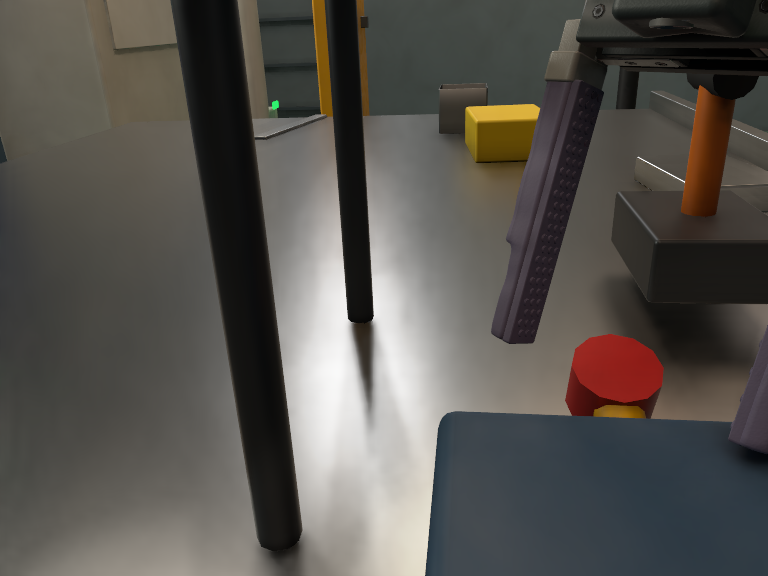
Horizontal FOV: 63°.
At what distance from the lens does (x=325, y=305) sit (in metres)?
0.55

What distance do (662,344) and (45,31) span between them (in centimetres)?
309.4

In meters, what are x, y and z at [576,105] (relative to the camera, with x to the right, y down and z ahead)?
(0.069, -0.066, 0.226)

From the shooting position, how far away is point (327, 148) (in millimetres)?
1226

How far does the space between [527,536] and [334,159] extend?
1.02 metres

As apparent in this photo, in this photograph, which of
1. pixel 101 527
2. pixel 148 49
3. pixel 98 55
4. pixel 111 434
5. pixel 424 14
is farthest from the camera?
pixel 424 14

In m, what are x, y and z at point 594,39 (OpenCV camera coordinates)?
(0.070, -0.083, 0.209)

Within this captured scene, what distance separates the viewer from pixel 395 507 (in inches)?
12.54

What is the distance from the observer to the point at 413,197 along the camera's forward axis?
2.837 ft

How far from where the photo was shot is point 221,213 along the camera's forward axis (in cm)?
23.1

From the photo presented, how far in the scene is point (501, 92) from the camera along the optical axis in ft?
19.08

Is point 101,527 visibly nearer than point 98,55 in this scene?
Yes

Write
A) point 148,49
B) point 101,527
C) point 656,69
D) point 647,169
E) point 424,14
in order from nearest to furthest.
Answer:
point 656,69 < point 101,527 < point 647,169 < point 148,49 < point 424,14

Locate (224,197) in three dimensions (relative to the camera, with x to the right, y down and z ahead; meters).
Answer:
(-0.058, -0.033, 0.228)

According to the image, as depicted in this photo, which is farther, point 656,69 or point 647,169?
point 647,169

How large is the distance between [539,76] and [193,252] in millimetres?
5607

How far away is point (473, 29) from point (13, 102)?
3984mm

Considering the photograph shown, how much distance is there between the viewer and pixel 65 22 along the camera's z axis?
2741 millimetres

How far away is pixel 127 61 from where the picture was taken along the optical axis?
3.01 meters

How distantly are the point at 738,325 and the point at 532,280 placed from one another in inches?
12.88

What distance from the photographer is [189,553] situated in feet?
0.97

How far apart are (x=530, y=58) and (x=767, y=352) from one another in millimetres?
5999

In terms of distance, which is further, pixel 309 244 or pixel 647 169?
pixel 647 169
